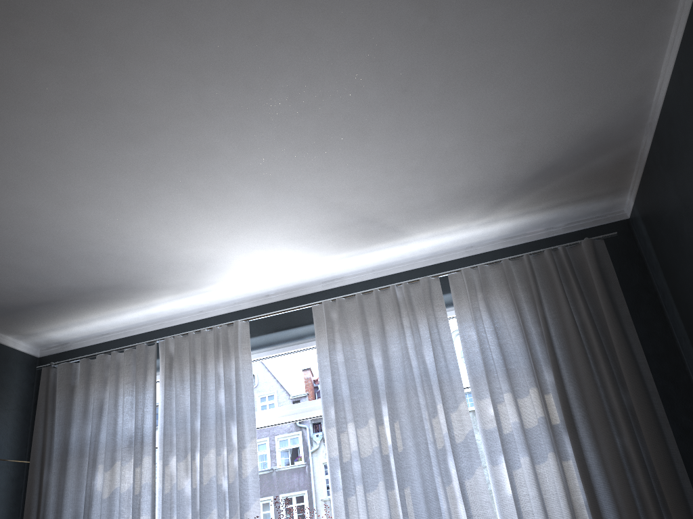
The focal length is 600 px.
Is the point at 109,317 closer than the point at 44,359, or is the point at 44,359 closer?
the point at 109,317

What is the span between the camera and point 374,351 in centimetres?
365

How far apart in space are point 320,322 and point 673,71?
7.66 ft

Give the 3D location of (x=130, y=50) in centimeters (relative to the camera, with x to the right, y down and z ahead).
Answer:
(-79, -80, 219)

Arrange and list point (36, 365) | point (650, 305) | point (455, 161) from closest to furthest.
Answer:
point (455, 161), point (650, 305), point (36, 365)

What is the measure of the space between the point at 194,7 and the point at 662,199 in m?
2.43

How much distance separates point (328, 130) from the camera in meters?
2.72

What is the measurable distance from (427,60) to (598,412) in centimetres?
201

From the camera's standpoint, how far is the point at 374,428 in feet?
11.4

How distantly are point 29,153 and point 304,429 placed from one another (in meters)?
2.35

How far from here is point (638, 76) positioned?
2.66m

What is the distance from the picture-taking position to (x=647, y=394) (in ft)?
10.2

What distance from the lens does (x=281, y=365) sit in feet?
13.8

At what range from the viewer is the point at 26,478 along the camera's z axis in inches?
164

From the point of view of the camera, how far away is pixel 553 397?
3.26 meters

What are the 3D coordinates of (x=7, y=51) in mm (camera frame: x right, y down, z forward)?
(-1200, -771, 2127)

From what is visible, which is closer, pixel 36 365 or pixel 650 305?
pixel 650 305

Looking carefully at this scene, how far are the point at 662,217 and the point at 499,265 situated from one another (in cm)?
92

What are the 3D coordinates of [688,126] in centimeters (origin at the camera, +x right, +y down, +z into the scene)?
(145, -61, 254)

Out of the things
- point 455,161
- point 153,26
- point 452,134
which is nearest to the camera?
point 153,26

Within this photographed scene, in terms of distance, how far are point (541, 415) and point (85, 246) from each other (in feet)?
8.76

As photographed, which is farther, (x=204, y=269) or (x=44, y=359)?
(x=44, y=359)

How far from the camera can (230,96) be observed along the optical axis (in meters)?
2.46
